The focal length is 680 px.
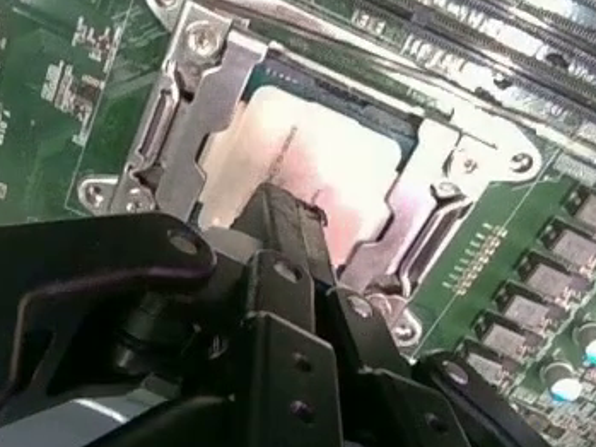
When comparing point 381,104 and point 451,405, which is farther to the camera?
point 381,104

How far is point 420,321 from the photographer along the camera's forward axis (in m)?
0.194

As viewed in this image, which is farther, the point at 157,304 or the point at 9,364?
the point at 157,304

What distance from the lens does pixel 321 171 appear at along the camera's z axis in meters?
0.169

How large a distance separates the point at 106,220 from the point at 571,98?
4.51 inches

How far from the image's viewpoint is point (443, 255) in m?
0.185

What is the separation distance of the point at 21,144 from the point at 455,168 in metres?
0.113

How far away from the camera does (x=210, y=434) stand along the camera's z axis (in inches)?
3.17

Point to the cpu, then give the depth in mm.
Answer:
(347, 162), 168 mm

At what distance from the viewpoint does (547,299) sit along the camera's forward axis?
186mm

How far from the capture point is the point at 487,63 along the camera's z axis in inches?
6.39

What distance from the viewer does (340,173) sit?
169 millimetres

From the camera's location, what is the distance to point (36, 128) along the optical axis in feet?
0.577

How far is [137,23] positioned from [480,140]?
0.288 ft

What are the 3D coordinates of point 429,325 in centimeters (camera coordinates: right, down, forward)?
(3.7, 2.9, 19.5)

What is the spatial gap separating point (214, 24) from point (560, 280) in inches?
4.26

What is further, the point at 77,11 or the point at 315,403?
the point at 77,11

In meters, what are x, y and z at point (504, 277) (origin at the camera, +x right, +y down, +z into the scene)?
(0.055, 0.015, 0.187)
